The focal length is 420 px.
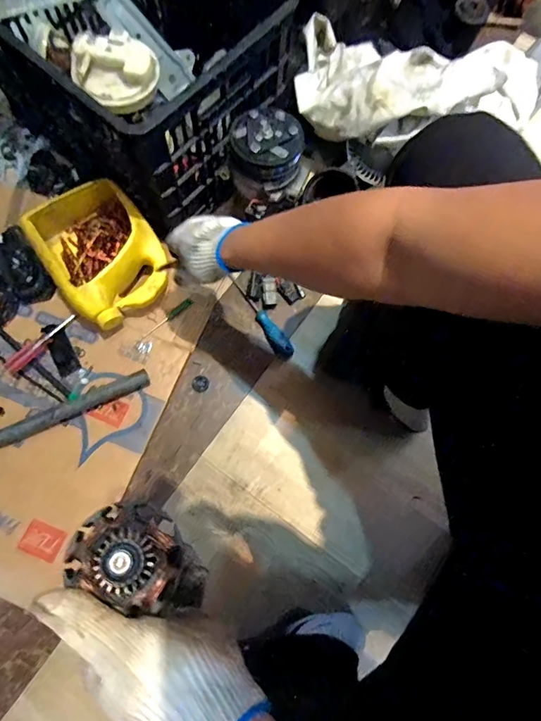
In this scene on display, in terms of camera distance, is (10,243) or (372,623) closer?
(372,623)

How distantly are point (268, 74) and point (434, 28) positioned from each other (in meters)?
0.505

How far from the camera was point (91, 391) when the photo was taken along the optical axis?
0.713 meters

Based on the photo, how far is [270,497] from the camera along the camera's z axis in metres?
0.692

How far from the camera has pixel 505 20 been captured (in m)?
0.974

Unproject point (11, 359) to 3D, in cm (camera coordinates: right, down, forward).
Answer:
(-45.4, -0.2, 73.2)

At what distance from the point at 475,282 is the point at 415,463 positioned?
51.4 centimetres

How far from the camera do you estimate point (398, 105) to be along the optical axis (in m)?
0.665

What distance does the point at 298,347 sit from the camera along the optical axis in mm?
753

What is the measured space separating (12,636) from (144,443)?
340mm

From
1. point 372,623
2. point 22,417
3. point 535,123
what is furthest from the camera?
point 535,123

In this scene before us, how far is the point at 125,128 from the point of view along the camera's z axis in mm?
537

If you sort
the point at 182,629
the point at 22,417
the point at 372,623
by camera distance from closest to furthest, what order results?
the point at 182,629 → the point at 372,623 → the point at 22,417

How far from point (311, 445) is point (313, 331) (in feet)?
0.655

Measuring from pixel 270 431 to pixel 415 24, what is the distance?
2.984ft

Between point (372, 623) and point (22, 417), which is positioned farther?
point (22, 417)

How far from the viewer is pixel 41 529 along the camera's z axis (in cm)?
65.6

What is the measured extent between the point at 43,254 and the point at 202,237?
0.324 meters

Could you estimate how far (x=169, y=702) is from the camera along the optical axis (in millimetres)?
230

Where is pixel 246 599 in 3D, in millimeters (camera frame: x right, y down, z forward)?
(-36, 370, 646)

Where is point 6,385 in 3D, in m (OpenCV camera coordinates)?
(-0.460, 0.044, 0.727)

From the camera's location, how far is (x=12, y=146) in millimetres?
841

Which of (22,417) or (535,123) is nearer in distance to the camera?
(22,417)
